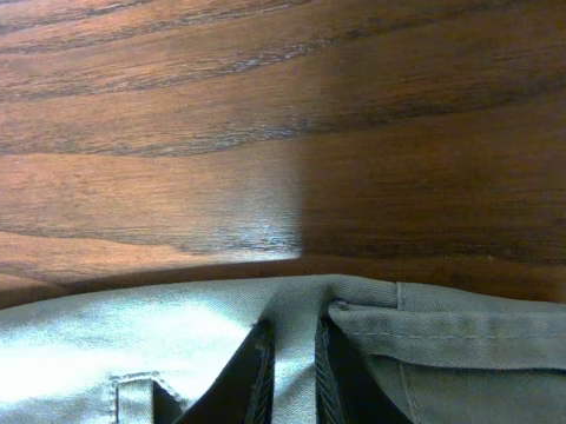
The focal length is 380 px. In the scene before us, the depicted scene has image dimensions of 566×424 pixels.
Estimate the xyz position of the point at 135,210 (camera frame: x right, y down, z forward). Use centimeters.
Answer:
(-3.9, 0.0, 10.4)

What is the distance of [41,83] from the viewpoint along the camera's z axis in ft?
0.335

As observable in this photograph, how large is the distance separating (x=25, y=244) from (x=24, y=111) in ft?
0.133

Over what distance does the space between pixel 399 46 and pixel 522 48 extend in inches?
0.89

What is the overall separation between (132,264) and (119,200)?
0.018m

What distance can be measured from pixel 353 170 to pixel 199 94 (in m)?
0.040

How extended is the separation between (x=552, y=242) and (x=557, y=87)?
0.030 metres

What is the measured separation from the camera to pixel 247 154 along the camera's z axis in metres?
0.090

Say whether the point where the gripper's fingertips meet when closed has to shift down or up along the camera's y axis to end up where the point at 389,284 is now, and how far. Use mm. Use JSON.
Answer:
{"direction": "up", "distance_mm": 18}

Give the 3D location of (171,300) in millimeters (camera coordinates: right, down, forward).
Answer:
(-30, 24, 105)

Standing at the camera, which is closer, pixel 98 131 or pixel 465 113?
pixel 465 113

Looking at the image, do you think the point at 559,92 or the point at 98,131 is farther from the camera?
the point at 98,131

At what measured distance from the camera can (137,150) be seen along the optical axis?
9.9cm

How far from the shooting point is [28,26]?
0.099 metres

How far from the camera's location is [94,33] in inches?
3.70

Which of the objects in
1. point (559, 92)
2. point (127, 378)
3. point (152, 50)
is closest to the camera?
point (559, 92)

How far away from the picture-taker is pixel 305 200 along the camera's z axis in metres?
0.089

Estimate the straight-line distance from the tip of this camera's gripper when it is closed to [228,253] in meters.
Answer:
0.030

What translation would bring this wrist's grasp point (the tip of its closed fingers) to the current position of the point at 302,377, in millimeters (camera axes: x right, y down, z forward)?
(1, 8, 2)

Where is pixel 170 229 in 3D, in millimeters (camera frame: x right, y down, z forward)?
(-29, 5, 102)

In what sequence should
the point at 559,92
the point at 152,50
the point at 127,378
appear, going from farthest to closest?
the point at 127,378
the point at 152,50
the point at 559,92

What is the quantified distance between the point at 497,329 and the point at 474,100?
0.049 m

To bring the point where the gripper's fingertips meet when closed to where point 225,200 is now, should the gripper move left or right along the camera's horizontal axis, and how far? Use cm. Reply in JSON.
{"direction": "left", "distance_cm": 1.8}

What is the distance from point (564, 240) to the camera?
0.245 feet

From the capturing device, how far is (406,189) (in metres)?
0.081

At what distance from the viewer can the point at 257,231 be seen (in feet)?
0.310

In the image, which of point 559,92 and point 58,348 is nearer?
point 559,92
